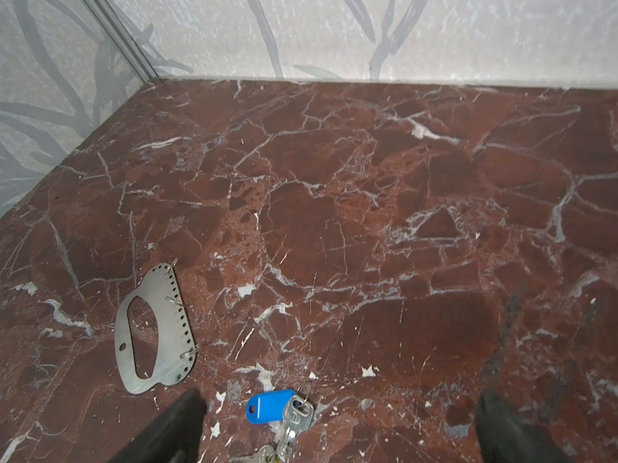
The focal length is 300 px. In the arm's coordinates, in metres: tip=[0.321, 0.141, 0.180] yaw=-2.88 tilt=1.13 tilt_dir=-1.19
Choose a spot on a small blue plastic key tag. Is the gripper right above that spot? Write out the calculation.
Small blue plastic key tag: at (266, 405)
Where the gripper would land: (384, 441)
Error right in the picture ≈ -0.099 m
Error up in the picture ≈ 0.027 m
Picture right, in the arm's axes = (cos(yaw), sin(yaw)) = (cos(-2.88), sin(-2.88)) = (-0.966, -0.259)
Picture up, in the arm's axes = (-sin(yaw), cos(yaw)) = (0.259, -0.966)
Move = error right × picture right + error up × picture up = -0.099 × (-0.966, -0.259) + 0.027 × (0.259, -0.966) = (0.103, 0.000) m
New position = tip + move = (0.321, 0.141) + (0.103, 0.000) = (0.424, 0.141) m
Length of the move = √(0.103² + 0.000²) = 0.103 m
Lined up (within 0.02 m)? 0.103 ≥ 0.02, so no
